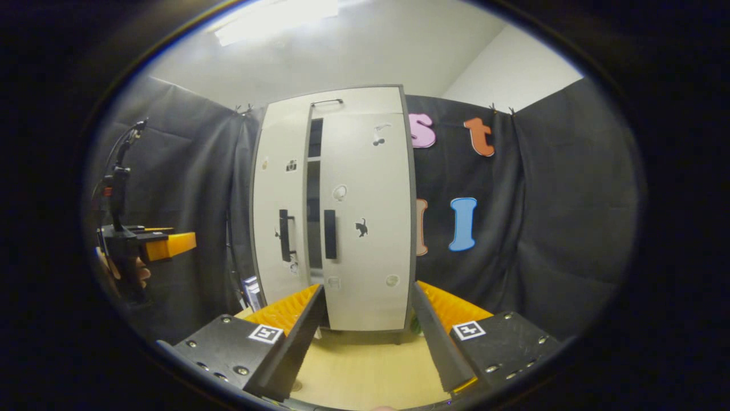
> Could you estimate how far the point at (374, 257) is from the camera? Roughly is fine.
0.50 meters
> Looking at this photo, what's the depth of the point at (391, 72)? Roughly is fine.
1.60 meters
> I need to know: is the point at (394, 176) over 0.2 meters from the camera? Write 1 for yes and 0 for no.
1
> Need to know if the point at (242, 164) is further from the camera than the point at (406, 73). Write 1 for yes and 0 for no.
0
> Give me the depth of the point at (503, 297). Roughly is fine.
0.87 meters
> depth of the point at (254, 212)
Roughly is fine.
0.54 meters
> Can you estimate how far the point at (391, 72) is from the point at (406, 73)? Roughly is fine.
0.19 meters
